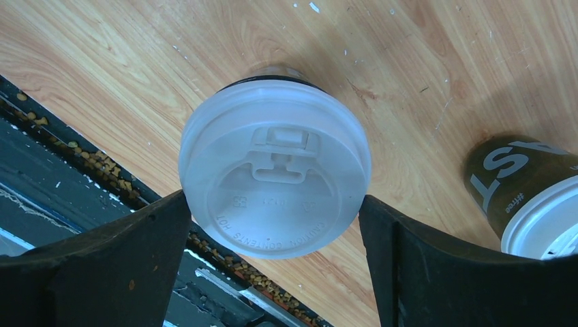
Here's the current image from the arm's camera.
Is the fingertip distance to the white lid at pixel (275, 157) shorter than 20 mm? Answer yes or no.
no
